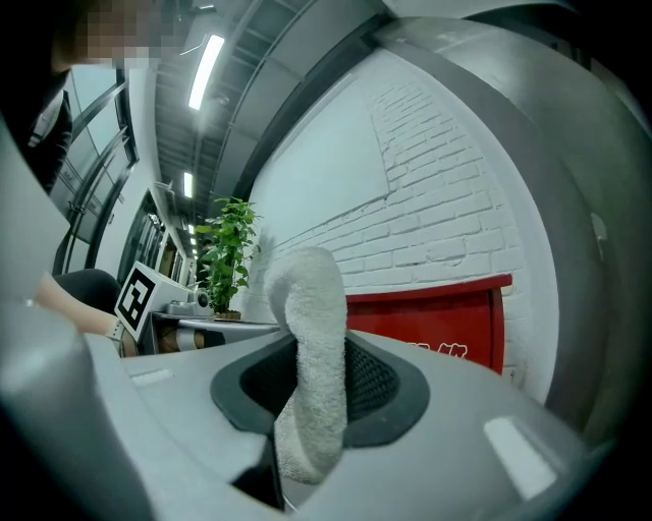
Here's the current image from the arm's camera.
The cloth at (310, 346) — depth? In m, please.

0.078 meters from the camera.

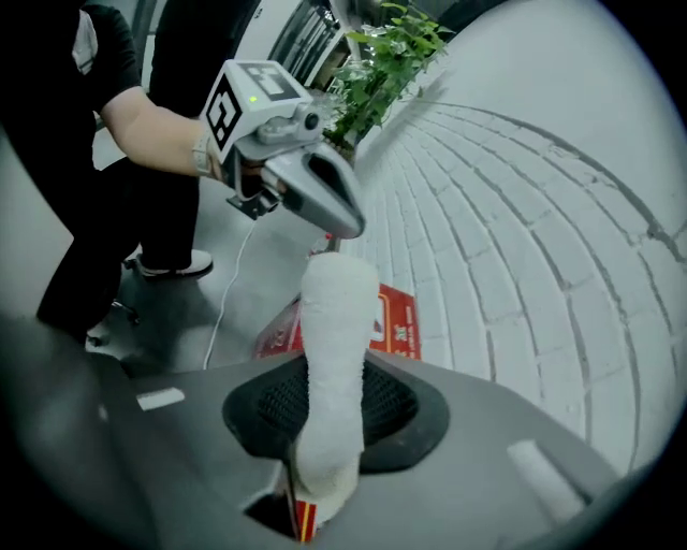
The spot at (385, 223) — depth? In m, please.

0.592 meters from the camera.

